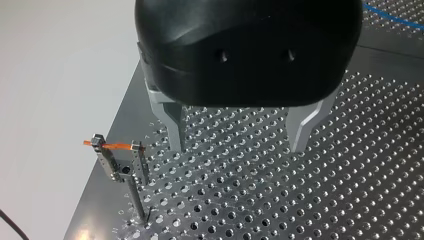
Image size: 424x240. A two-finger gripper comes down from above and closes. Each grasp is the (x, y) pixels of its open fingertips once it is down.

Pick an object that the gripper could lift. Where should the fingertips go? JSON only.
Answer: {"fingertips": [[85, 147], [167, 175]]}

